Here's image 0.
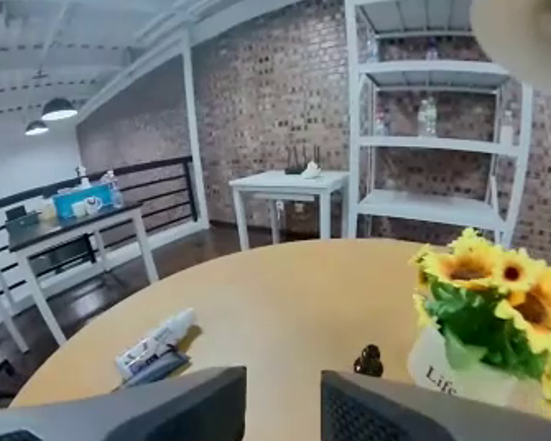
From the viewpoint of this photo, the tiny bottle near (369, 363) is 20 centimeters away.
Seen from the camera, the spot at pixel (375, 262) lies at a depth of 54 centimeters.
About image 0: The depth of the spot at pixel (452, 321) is 17 centimeters.
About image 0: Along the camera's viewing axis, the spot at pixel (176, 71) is 317 centimeters out.
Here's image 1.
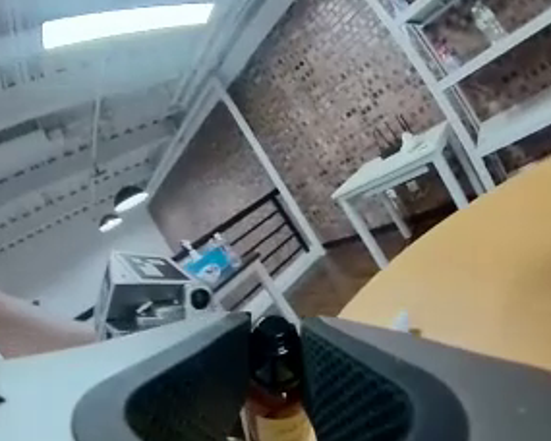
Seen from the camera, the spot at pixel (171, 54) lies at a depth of 293 centimeters.
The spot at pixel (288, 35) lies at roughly 249 centimeters from the camera.
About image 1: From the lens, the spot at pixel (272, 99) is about 307 centimeters away.
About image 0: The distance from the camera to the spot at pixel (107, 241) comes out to 264 centimeters.
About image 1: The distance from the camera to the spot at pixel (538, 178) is 54 centimeters.
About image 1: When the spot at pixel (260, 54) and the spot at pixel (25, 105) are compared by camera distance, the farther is the spot at pixel (260, 54).
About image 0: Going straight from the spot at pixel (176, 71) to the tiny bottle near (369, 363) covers 401 centimeters.
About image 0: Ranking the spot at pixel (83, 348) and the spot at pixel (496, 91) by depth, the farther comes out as the spot at pixel (496, 91).
